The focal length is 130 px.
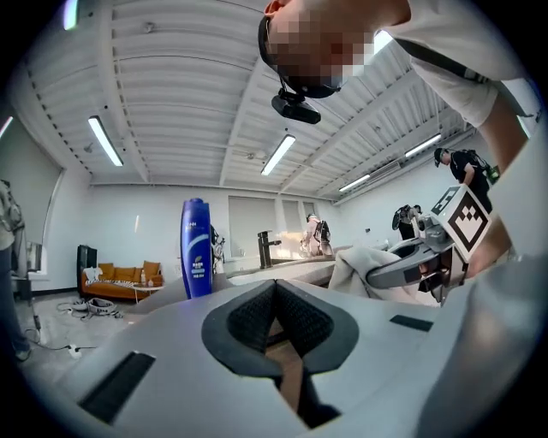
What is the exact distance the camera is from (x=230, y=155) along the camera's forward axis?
2.436 m

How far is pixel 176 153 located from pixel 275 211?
3.242 metres

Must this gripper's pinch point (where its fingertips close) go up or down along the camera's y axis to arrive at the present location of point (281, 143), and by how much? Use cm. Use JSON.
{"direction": "up", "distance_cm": 140.6}

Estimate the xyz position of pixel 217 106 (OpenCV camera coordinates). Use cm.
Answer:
(-89.4, -173.1, 155.6)

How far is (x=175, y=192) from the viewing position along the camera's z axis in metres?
2.917

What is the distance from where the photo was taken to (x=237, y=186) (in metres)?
3.670

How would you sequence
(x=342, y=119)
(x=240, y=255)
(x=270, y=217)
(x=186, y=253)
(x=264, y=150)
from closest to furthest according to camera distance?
(x=186, y=253), (x=342, y=119), (x=264, y=150), (x=240, y=255), (x=270, y=217)

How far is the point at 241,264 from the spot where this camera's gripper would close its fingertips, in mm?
3021

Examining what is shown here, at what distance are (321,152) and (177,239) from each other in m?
4.047

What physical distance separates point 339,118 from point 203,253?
302.4 centimetres

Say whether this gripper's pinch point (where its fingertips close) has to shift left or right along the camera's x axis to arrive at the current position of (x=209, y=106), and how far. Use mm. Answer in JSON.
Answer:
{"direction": "left", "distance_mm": 1018}

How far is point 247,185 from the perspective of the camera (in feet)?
12.579

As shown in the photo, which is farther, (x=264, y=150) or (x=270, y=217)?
(x=270, y=217)

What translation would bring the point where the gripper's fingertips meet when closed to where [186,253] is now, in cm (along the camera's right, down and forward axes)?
(-16.9, 1.4, 9.6)

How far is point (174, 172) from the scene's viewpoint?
2736 millimetres

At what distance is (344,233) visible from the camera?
5476 mm

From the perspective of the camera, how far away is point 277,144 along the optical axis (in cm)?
259.7

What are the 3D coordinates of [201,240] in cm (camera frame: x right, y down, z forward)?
(-14.0, 4.6, 22.7)

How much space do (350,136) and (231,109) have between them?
258.8 cm

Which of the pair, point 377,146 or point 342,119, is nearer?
point 342,119

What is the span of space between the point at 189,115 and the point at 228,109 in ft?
2.153

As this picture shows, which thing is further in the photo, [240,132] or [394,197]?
[394,197]

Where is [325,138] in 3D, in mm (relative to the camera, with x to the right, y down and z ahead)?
(1159, -1773, 2528)

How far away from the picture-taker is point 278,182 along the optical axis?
4208 millimetres

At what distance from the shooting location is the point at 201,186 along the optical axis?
10.478ft

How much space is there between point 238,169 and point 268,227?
1957mm

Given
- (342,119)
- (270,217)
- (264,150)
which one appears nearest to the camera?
(342,119)
